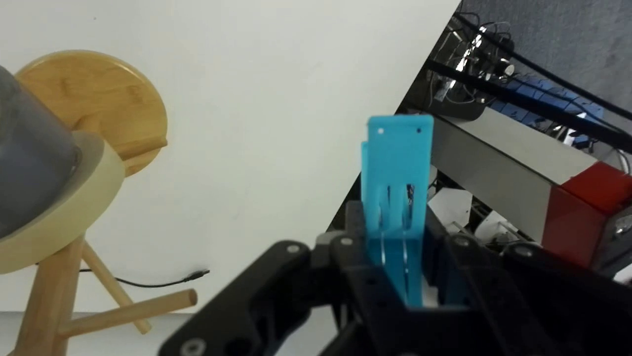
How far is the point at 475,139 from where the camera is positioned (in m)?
1.099

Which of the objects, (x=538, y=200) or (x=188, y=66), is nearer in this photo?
(x=188, y=66)

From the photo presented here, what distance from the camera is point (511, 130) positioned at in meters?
1.087

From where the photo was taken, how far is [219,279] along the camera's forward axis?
63.7cm

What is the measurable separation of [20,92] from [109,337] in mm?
557

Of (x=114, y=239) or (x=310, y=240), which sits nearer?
(x=114, y=239)

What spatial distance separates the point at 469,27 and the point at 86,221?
3.164ft

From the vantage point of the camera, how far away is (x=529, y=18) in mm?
1416

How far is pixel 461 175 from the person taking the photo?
3.954ft

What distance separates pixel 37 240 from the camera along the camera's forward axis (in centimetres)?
21.4

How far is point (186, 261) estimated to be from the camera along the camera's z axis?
1.932ft

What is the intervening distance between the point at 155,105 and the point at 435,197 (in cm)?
109.8

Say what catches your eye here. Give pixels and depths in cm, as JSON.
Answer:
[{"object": "light-blue peg", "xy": [399, 171], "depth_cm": 13.8}, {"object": "table", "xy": [247, 123], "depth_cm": 50.7}]

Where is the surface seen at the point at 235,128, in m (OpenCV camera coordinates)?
(-0.114, -0.069, 0.505)

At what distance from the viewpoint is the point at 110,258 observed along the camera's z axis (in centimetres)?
53.2

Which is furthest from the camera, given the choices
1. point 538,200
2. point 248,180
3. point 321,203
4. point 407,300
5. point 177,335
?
point 538,200

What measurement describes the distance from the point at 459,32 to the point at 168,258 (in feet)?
2.816

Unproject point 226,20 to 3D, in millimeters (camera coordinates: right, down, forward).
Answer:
(-107, -187, 430)
